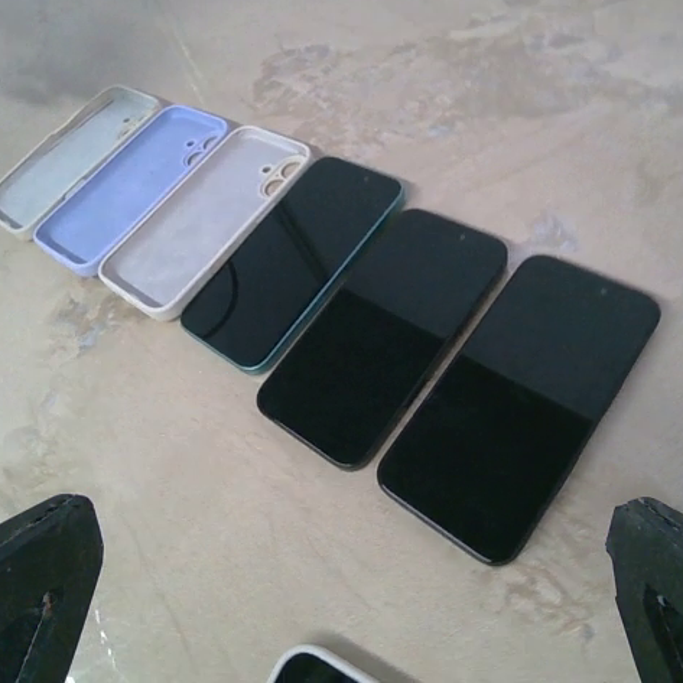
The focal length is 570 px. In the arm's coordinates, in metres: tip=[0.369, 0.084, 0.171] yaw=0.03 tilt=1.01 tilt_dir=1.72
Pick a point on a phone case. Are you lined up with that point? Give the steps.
Phone case: at (162, 264)
Spot straight below the gripper: (433, 614)
Offset right in the image ≈ -0.159 m
Offset up in the image ≈ 0.203 m
Image right, in the arm's axes = (cos(yaw), sin(yaw)) = (cos(0.03), sin(0.03)) = (1.000, 0.030)
Image up, in the arm's axes = (-sin(yaw), cos(yaw)) = (-0.030, 1.000)
Move = offset right × image right + offset up × image up = -0.159 × (1.000, 0.030) + 0.203 × (-0.030, 1.000) = (-0.165, 0.198) m
Target = tip + move = (0.369, 0.084) + (-0.165, 0.198) = (0.204, 0.282) m
Length of the move = √((-0.165)² + 0.198²) = 0.258 m
Lined up (within 0.02 m)? 0.258 ≥ 0.02, so no
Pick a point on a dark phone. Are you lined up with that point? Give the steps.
Dark phone: at (273, 282)
Spot straight below the gripper: (433, 614)
Offset right in the image ≈ -0.079 m
Offset up in the image ≈ 0.173 m
Image right, in the arm's axes = (cos(yaw), sin(yaw)) = (cos(0.03), sin(0.03)) = (1.000, 0.030)
Image up, in the arm's axes = (-sin(yaw), cos(yaw)) = (-0.030, 1.000)
Move = offset right × image right + offset up × image up = -0.079 × (1.000, 0.030) + 0.173 × (-0.030, 1.000) = (-0.084, 0.171) m
Target = tip + move = (0.369, 0.084) + (-0.084, 0.171) = (0.285, 0.255) m
Length of the move = √((-0.084)² + 0.171²) = 0.191 m
Lined up (within 0.02 m)? 0.191 ≥ 0.02, so no
